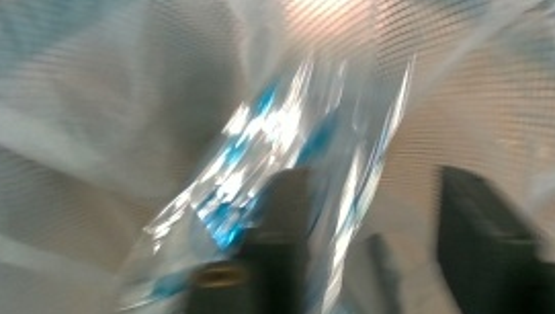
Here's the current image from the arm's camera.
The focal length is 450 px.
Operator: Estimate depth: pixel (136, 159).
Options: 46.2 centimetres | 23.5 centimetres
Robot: 23.5 centimetres
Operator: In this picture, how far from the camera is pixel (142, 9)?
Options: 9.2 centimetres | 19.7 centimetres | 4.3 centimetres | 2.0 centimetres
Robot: 19.7 centimetres
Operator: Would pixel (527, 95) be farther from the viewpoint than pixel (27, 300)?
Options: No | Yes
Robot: No
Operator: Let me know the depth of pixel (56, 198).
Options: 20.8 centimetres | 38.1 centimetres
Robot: 20.8 centimetres
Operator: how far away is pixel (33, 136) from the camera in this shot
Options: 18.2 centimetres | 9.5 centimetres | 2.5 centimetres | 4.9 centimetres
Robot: 18.2 centimetres
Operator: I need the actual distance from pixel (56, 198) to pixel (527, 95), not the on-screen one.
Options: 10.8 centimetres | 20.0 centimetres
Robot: 20.0 centimetres
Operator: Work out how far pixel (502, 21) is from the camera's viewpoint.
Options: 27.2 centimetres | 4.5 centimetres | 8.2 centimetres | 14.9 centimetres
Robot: 14.9 centimetres
